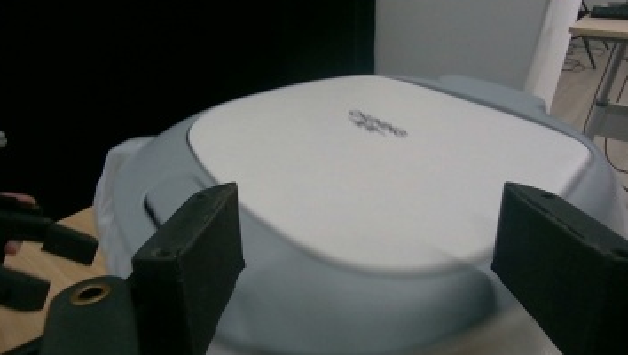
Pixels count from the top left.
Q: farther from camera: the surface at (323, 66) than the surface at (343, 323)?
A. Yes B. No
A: A.
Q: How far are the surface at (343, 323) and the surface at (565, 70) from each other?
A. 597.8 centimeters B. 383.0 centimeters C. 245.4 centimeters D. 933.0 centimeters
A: B.
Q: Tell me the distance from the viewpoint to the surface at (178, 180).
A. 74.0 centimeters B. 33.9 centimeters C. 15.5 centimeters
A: C.
